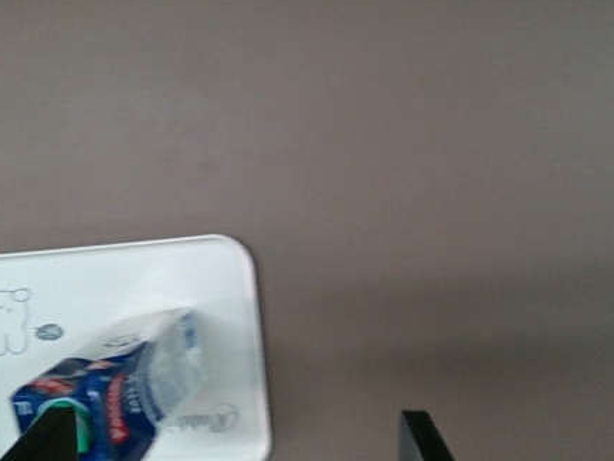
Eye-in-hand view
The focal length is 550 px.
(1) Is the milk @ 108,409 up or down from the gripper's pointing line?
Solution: It's down.
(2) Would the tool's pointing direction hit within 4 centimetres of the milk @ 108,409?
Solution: No
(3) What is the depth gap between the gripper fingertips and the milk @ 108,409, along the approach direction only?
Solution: The milk @ 108,409 is 15.3 centimetres ahead.
